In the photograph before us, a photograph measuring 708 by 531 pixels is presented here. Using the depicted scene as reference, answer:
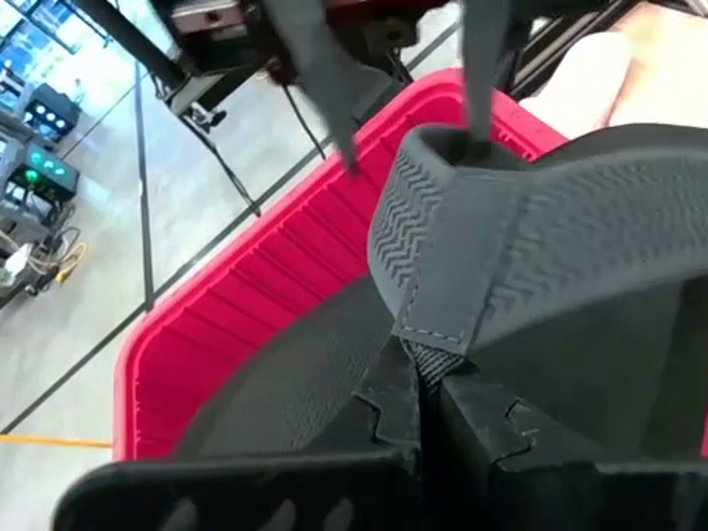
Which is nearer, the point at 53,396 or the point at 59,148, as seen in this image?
the point at 53,396

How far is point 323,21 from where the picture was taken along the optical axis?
0.17m

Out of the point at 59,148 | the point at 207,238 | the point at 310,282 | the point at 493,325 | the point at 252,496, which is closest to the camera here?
the point at 252,496

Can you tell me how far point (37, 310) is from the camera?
3950 millimetres

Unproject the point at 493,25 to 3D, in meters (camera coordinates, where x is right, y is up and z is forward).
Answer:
(0.046, 0.080, 0.157)

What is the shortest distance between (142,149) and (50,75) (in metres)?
1.90

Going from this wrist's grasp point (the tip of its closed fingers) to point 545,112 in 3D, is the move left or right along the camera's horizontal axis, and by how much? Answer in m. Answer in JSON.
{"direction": "right", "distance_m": 0.221}

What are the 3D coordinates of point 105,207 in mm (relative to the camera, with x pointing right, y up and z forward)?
(-2151, 504, 4231)

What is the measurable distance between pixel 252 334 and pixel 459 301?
1.531 ft

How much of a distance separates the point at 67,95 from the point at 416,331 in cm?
651.9

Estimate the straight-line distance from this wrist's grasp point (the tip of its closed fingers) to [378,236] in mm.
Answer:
30

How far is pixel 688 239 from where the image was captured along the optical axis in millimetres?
97

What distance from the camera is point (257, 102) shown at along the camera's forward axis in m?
3.50

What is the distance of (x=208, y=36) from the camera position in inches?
8.27

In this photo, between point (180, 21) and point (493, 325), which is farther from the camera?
point (180, 21)

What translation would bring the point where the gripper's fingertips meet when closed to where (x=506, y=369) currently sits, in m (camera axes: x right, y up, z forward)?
(0.021, -0.004, 0.002)

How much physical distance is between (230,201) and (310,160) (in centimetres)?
62.5

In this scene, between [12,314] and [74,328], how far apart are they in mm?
1306

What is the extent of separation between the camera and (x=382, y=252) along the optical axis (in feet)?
0.37

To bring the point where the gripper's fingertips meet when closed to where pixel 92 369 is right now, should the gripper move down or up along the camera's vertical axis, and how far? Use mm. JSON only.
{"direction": "down", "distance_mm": 611}

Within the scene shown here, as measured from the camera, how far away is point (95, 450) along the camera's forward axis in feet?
8.22

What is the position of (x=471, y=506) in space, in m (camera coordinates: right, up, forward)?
(0.017, -0.036, 0.070)

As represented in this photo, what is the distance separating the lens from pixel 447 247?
9.9cm

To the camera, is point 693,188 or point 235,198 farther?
point 235,198

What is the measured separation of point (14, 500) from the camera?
106.48 inches

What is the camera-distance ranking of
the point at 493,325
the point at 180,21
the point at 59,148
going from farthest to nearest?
the point at 59,148, the point at 180,21, the point at 493,325

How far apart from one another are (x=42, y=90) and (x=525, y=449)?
637.8 cm
